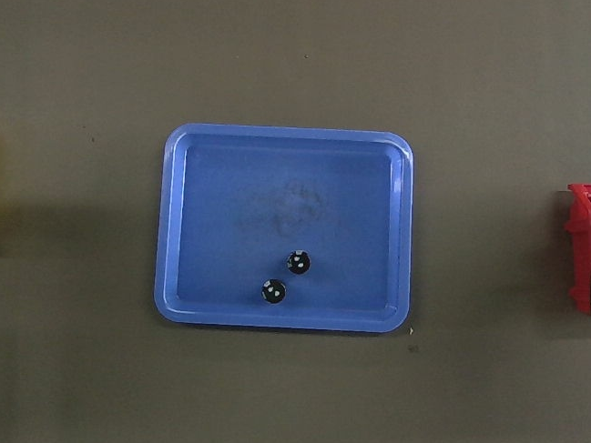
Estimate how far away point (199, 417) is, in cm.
82.2
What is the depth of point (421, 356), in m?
0.84
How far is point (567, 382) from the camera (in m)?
0.82
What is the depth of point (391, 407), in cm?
82.2
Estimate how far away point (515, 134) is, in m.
0.87
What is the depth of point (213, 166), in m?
0.86
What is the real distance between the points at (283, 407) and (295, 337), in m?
0.09
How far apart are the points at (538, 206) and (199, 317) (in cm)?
48.0
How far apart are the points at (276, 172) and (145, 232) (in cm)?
19.6
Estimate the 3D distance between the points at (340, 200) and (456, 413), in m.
0.32
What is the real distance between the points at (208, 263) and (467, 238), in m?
0.35
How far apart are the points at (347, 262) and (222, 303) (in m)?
0.18
